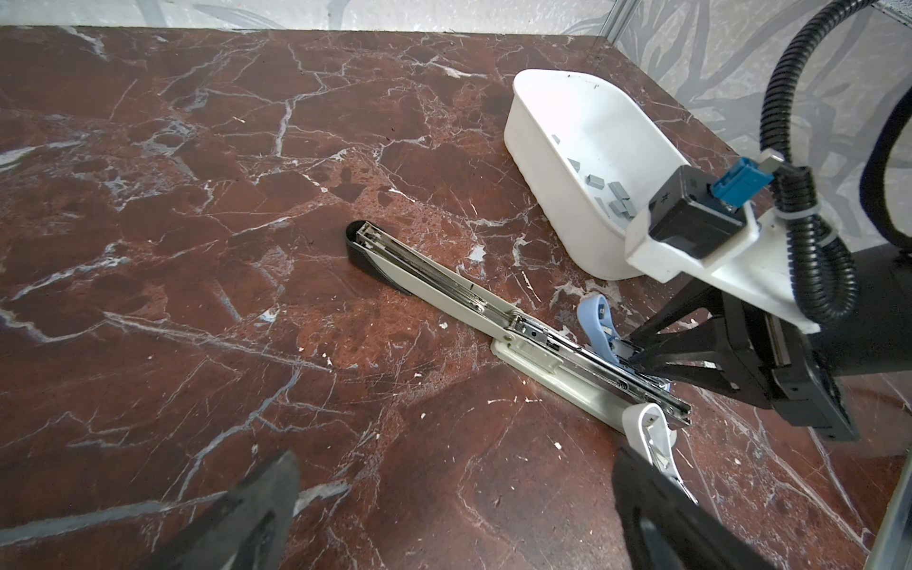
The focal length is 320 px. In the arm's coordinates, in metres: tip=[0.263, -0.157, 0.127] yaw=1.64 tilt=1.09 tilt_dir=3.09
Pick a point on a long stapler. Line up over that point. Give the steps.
Long stapler: pixel (444, 281)
Spot straight below the gripper: (405, 495)
Offset right in the image ≈ 0.017 m
Offset up in the image ≈ 0.126 m
Image right, in the arm's axes = (cos(yaw), sin(yaw)) = (cos(1.64), sin(1.64)) = (-0.069, 0.998)
Image up, in the arm's axes = (-sin(yaw), cos(yaw)) = (-0.998, -0.069)
Move = offset right × image right + offset up × image up = 0.017 × (-0.069, 0.998) + 0.126 × (-0.998, -0.069) = (-0.127, 0.008) m
Goal = tip + move = (0.263, -0.157) + (-0.127, 0.008) = (0.136, -0.149) m
Length of the move = √((-0.127)² + 0.008²) = 0.127 m
Lined up to begin with (within 0.02 m)? 0.127 ≥ 0.02, so no
